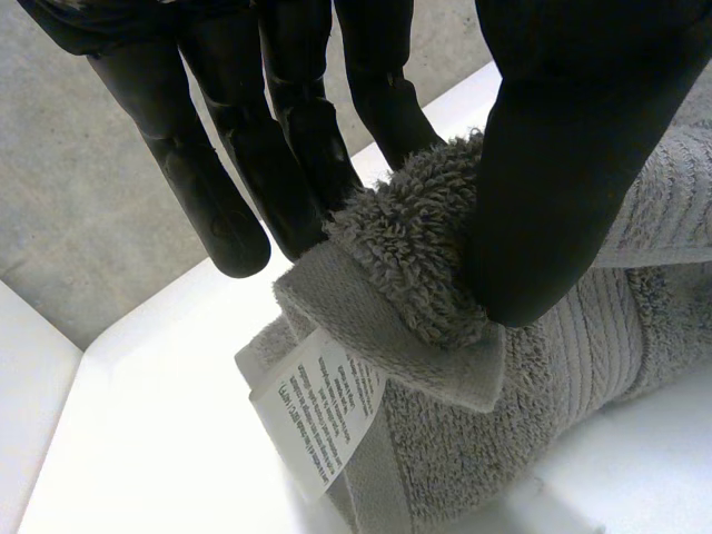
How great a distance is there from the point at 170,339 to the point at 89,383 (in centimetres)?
11.7

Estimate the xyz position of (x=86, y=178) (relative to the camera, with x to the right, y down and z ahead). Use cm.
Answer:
(-35.5, -12.1, 56.7)

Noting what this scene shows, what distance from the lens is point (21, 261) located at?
0.567m

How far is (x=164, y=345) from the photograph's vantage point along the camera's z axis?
0.475m

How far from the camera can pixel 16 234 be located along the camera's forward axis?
0.556 m

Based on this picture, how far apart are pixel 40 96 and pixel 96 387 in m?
0.357

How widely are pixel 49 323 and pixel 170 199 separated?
0.755 feet

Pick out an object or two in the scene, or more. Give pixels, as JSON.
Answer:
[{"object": "towel", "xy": [601, 333]}, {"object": "label", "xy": [316, 409]}]

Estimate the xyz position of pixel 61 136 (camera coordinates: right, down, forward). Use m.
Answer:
(-0.371, -0.169, 0.544)

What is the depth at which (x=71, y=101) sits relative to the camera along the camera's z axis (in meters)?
0.537

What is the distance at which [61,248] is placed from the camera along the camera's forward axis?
0.580 metres

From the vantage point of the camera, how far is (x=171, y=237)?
24.76 inches

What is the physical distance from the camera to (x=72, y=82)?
1.746 ft

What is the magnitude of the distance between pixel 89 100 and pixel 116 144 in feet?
0.188

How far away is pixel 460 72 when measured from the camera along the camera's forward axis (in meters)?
0.726
